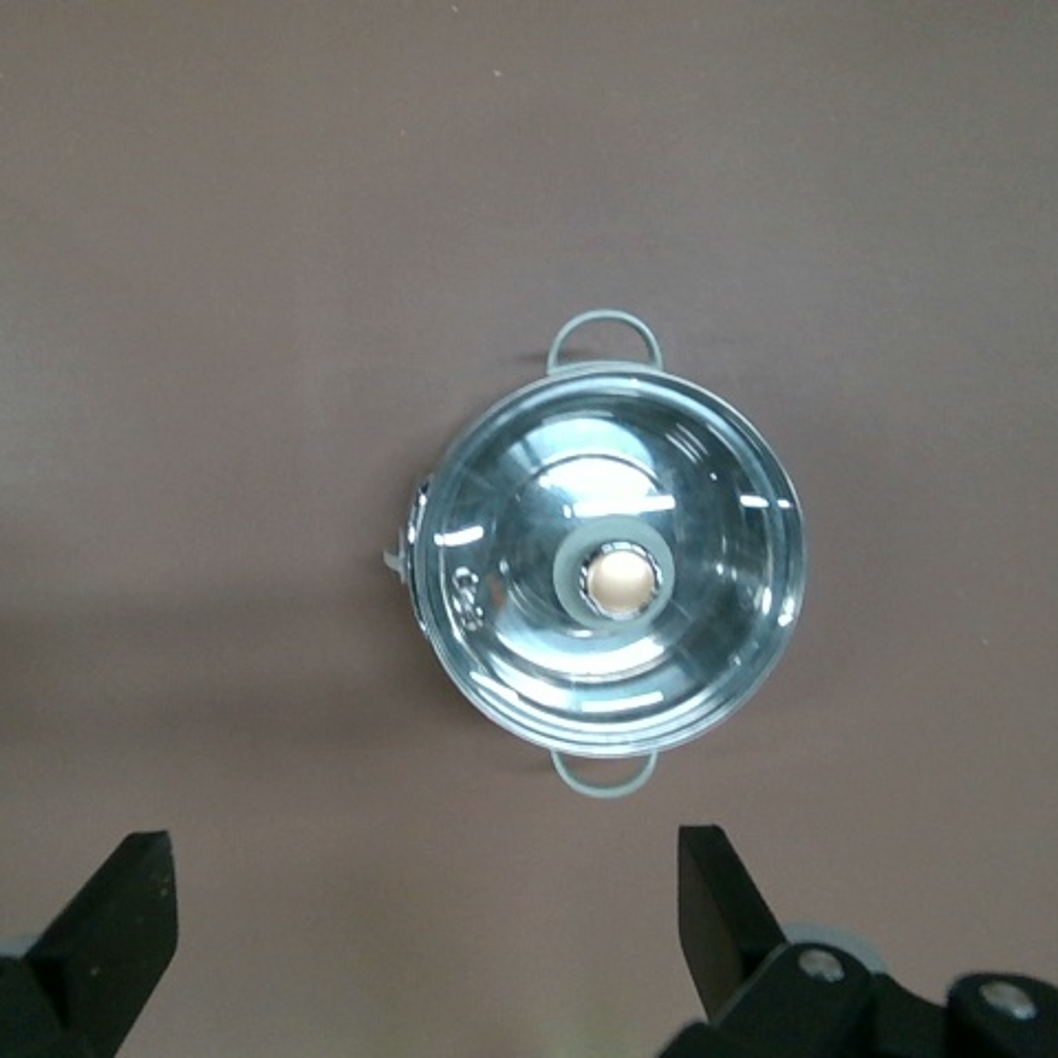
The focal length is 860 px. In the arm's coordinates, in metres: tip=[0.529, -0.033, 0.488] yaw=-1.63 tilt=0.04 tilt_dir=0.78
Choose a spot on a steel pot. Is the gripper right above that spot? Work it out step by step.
Steel pot: at (598, 560)
Going straight down, the gripper lands at: (482, 569)
Error right in the image ≈ 0.067 m
Error up in the image ≈ 0.017 m
Image right, in the arm's axes = (cos(yaw), sin(yaw)) = (cos(-1.63), sin(-1.63)) = (-0.059, -0.998)
Image up, in the arm's axes = (-sin(yaw), cos(yaw)) = (0.998, -0.059)
Move = error right × image right + error up × image up = 0.067 × (-0.059, -0.998) + 0.017 × (0.998, -0.059) = (0.013, -0.068) m
New position = tip + move = (0.529, -0.033) + (0.013, -0.068) = (0.542, -0.101) m
Distance to move = √(0.013² + (-0.068)²) = 0.069 m
Lined up (within 0.02 m)? 0.069 ≥ 0.02, so no
